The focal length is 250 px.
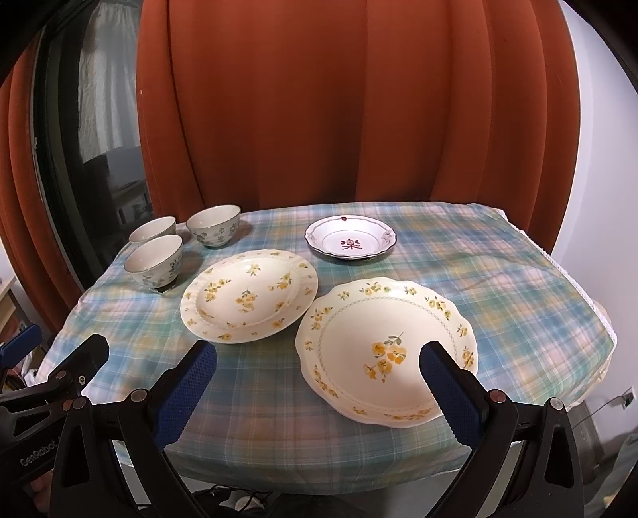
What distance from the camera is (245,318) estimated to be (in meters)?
0.323

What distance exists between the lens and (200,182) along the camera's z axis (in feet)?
1.896

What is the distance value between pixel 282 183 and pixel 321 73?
1.020 feet

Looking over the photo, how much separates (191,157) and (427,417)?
2.298 ft

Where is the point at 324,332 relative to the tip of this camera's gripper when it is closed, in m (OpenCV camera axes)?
(0.008, 0.036, 0.163)

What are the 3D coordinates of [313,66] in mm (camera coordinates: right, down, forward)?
(-8, -478, 420)

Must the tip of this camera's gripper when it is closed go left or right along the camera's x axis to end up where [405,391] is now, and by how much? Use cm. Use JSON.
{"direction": "right", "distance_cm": 9.2}

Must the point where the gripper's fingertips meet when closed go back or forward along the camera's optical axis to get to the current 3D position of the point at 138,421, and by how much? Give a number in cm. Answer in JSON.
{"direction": "back", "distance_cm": 8.1}

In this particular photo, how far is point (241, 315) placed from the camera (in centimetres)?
32.9

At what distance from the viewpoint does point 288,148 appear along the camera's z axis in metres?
0.554

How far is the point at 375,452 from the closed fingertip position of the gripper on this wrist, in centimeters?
15.2

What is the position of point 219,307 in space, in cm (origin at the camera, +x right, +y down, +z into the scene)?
(-14.5, 5.2, 34.2)

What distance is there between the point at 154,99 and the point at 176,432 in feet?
2.331

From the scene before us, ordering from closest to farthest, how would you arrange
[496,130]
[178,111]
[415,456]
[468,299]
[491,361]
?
1. [415,456]
2. [491,361]
3. [468,299]
4. [178,111]
5. [496,130]

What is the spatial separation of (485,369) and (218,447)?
0.319 m

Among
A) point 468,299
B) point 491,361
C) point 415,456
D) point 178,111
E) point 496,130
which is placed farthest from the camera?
point 496,130

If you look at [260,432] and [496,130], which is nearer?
[260,432]

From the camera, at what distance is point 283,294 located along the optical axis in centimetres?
35.5

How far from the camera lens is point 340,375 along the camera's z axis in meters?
0.248

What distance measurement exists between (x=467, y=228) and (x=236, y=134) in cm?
63.0

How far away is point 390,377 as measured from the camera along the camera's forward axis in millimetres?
246

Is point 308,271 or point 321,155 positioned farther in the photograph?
point 321,155

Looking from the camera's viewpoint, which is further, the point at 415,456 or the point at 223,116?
the point at 223,116

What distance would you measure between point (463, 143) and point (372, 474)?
73.5 cm

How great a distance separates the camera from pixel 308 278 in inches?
13.60

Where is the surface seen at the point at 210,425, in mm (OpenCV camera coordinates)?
(-112, 161, 205)

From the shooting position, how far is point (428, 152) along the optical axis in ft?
1.879
